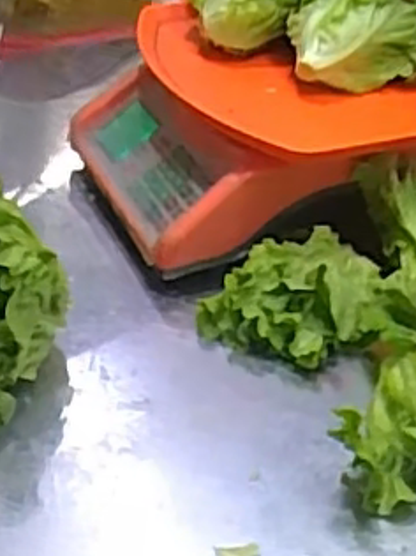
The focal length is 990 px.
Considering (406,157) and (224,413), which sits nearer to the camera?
(224,413)

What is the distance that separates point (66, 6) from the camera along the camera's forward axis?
123.1 centimetres

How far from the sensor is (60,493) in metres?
0.619

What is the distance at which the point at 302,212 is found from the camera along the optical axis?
0.788 m

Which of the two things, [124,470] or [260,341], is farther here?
[260,341]

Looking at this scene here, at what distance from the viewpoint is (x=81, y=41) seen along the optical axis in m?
1.232

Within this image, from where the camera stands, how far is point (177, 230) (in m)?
0.793

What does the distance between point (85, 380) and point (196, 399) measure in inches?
3.21

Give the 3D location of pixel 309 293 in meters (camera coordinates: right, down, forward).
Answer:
(0.073, 0.012, 0.732)

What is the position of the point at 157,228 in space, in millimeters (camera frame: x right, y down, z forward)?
(-41, -40, 809)

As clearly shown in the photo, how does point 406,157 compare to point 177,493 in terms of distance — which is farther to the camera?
point 406,157

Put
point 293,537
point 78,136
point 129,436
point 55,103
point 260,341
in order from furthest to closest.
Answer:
1. point 55,103
2. point 78,136
3. point 260,341
4. point 129,436
5. point 293,537

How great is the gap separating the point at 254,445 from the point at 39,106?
0.551 meters

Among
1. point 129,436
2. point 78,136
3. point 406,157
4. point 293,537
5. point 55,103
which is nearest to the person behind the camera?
point 293,537

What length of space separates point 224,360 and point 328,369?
7.7 cm

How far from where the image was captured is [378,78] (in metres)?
0.858

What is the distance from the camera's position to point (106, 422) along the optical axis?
68.0cm

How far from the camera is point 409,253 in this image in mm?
801

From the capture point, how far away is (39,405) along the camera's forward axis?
2.245 ft

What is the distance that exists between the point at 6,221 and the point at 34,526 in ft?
0.689

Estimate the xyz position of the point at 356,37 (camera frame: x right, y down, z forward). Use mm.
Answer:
(123, -199, 840)

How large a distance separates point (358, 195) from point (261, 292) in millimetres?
122

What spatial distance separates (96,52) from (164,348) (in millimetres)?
574
